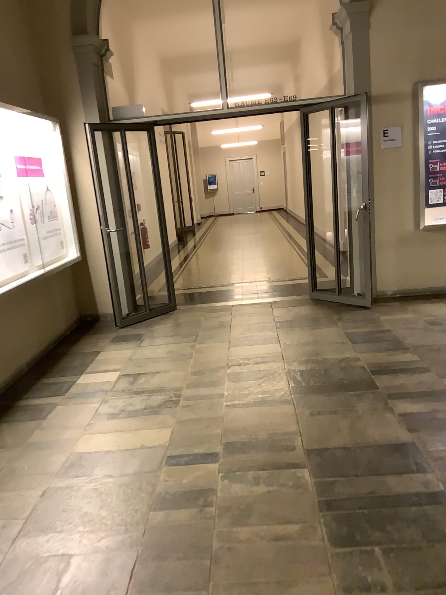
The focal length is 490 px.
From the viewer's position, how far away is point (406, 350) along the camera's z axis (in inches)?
153

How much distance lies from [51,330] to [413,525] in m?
3.75

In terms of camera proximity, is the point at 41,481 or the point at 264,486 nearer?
the point at 264,486

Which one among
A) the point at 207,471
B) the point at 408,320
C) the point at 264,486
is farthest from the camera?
the point at 408,320

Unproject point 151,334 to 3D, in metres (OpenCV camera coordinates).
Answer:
(-0.71, 0.44, 4.93)

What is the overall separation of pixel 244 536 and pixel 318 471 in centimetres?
57

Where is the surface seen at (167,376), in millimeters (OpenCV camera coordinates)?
(-427, 668, 3861)

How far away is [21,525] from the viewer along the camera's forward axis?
2.27 meters

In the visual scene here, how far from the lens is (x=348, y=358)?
12.7ft

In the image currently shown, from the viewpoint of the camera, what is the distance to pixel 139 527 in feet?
7.15

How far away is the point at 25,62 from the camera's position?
4.78 metres

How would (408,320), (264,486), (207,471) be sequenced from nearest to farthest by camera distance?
1. (264,486)
2. (207,471)
3. (408,320)

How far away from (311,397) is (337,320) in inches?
66.5

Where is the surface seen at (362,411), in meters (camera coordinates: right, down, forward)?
(0.85, 0.73, 3.00)

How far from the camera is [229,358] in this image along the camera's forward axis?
162 inches

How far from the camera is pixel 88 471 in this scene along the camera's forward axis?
2650mm

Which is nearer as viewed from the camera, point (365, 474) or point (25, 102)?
point (365, 474)

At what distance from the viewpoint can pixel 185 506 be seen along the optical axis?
7.49 ft

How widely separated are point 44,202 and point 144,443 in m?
2.83

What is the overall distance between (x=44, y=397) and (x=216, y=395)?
4.26 feet

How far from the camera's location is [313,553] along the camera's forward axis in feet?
6.33

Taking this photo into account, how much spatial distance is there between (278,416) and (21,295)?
96.5 inches
